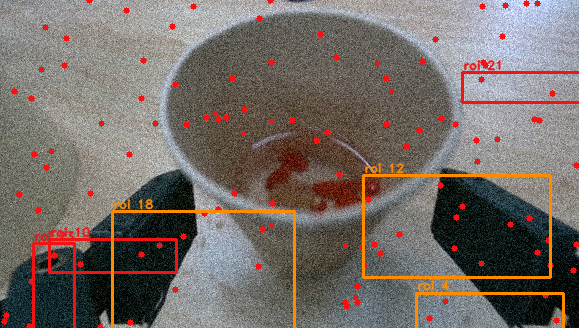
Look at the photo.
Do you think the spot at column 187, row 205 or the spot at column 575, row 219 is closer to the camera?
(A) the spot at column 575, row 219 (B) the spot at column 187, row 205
B
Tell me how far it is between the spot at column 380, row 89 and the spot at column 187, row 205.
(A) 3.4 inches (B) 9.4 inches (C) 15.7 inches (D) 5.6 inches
A
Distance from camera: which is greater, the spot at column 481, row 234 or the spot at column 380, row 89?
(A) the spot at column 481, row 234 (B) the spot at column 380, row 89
B
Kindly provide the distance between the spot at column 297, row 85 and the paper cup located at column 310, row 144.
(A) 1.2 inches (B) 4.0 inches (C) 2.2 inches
A
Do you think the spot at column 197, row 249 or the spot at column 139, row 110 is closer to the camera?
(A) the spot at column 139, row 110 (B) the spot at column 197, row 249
B
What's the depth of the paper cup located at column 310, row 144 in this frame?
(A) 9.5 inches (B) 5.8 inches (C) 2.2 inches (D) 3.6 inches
B
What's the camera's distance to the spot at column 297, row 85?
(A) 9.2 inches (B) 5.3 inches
B
